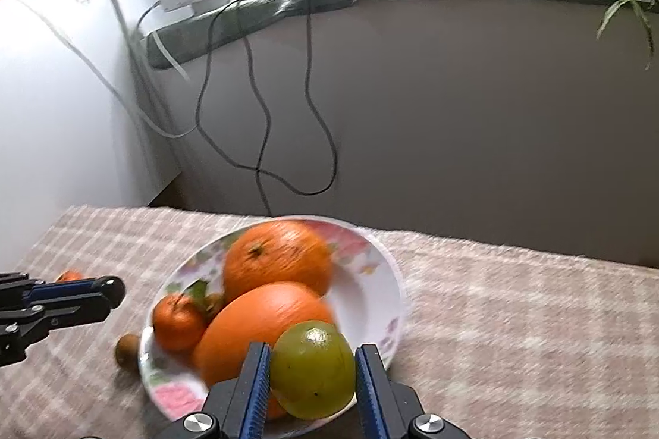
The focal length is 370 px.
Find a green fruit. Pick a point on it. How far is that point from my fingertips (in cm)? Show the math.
Where the fingertips would meet: at (310, 362), depth ≈ 12.9 cm
Green fruit: at (313, 369), depth ≈ 11.3 cm
Forward = object depth - fingertip depth = 11.3 - 12.9 = -1.6 cm
Right of the fingertips ≈ 0.1 cm
Down from the fingertips ≈ -0.2 cm
Total distance = √(forward² + right² + down²) = √((-1.6)² + 0.1² + (-0.2)²) = 1.6 cm
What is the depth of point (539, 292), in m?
0.227
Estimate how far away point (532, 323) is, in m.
0.212
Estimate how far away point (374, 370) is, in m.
0.104
